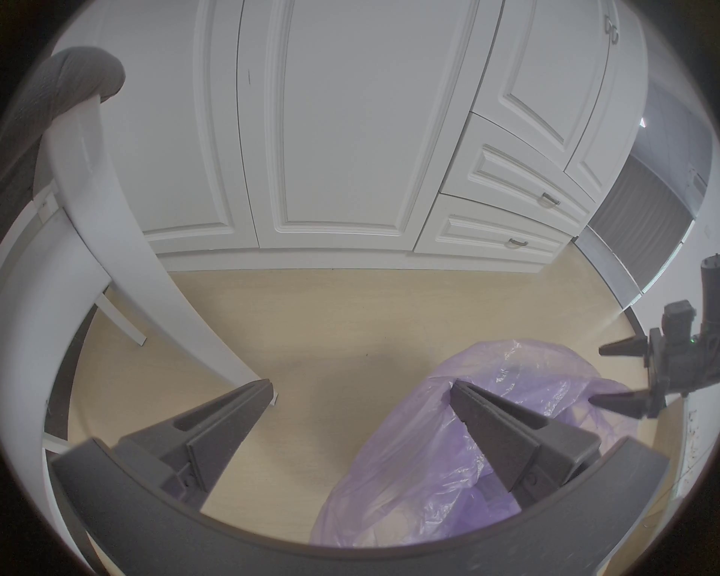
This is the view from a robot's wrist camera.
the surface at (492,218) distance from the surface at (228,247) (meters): 0.704
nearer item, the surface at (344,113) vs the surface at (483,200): surface at (344,113)
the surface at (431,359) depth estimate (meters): 0.424
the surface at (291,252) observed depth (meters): 0.481
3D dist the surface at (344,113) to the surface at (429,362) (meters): 0.522
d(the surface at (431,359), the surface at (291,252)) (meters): 0.434
